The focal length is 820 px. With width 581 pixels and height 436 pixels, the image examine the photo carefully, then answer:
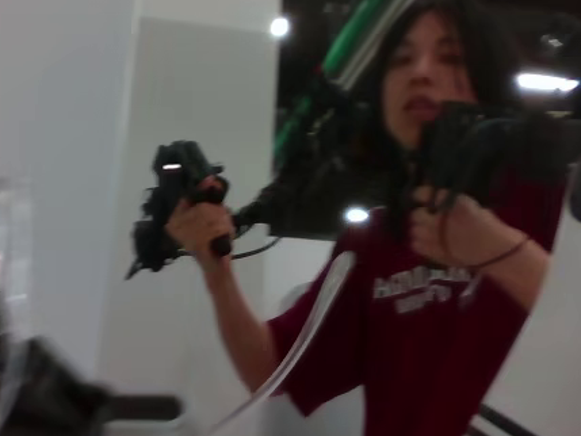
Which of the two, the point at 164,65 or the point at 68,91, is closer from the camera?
the point at 68,91

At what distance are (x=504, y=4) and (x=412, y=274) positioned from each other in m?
4.356

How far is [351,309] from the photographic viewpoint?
3.752 ft

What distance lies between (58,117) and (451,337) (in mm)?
540

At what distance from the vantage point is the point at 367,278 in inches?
44.50

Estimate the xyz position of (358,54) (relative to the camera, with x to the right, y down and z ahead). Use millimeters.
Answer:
(429, -1037, 5226)

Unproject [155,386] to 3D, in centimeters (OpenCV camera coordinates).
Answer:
(-27.5, 34.2, 168.0)

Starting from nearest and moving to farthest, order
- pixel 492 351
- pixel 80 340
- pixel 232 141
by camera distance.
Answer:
pixel 80 340 < pixel 492 351 < pixel 232 141

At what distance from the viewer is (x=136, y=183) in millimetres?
1808

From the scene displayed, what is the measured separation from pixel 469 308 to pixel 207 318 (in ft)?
2.741

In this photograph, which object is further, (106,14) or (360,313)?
(360,313)

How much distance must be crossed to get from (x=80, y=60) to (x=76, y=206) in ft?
0.525

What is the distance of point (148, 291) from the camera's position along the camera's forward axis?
1732 mm

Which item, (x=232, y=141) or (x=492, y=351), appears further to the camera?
(x=232, y=141)

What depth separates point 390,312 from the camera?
1.096 meters

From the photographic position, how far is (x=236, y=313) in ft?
3.663

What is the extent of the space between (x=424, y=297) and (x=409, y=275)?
38mm

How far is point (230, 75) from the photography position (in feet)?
6.457

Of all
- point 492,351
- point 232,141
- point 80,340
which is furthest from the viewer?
point 232,141

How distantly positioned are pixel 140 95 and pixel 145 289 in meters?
0.458

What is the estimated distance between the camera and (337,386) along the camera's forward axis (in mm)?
1168

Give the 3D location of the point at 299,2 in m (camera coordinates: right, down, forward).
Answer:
(0.065, -1.480, 5.607)

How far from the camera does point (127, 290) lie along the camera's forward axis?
5.638ft
